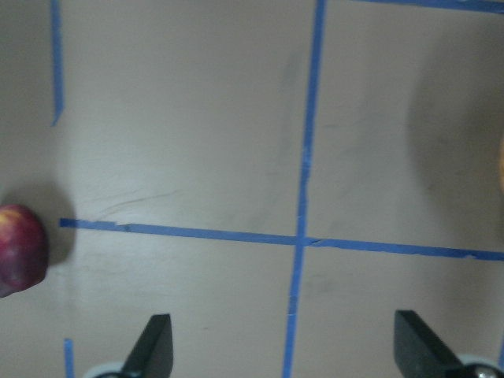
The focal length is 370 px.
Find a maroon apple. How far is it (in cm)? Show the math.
Location: (24, 238)
Opposite edges: (24, 206), (24, 289)
Apparent size = 289 − 206 = 83 px
Actual size ≈ 8.1 cm
Distance = focal length × actual size ÷ apparent size = 370 × 8.1 ÷ 83 = 36.1 cm
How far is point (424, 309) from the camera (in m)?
0.391
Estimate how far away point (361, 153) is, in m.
0.356
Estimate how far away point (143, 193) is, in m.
0.370
